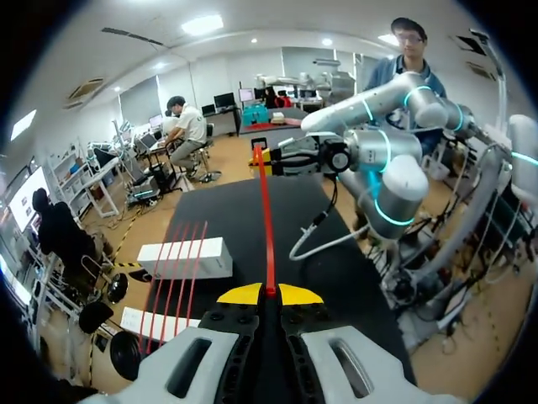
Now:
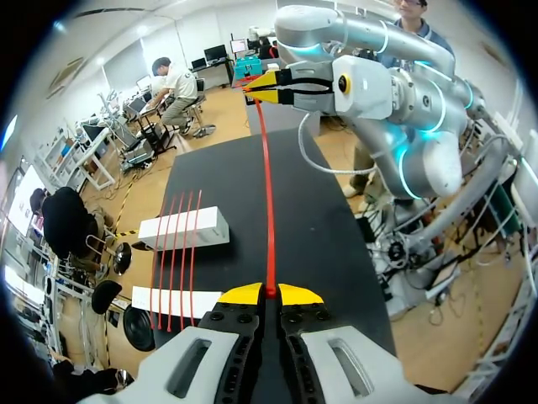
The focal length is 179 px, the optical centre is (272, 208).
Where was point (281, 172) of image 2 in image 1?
[286, 211]
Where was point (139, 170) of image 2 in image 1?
[143, 206]
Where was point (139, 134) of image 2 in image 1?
[147, 170]
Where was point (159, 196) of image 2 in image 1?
[161, 234]
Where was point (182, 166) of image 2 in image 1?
[188, 201]
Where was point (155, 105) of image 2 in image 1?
[165, 144]
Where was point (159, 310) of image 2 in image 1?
[150, 334]
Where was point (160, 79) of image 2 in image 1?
[172, 120]
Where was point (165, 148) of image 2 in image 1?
[171, 189]
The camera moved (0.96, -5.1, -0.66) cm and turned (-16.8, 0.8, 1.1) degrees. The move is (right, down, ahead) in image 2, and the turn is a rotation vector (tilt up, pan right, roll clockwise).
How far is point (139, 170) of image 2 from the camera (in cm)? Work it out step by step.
Match in image 1: (143, 206)
Lens distortion: too large to triangulate
Depth by eye: about 213.0 cm
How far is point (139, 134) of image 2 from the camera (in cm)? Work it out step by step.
Match in image 1: (147, 170)
Lens distortion: too large to triangulate
Depth by eye: about 215.5 cm
